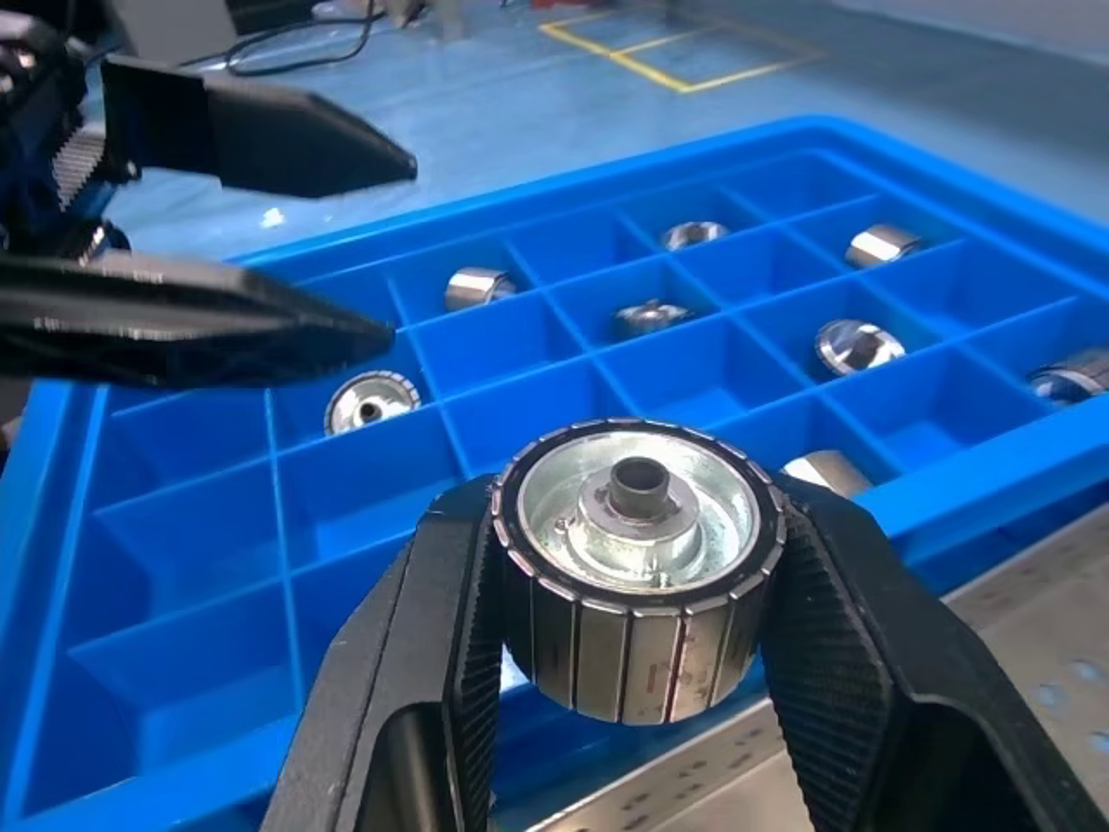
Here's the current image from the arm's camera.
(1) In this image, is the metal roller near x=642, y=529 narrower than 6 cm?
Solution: yep
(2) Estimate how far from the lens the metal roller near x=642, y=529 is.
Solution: From the viewpoint of this photo, the metal roller near x=642, y=529 is 7.7 cm away.
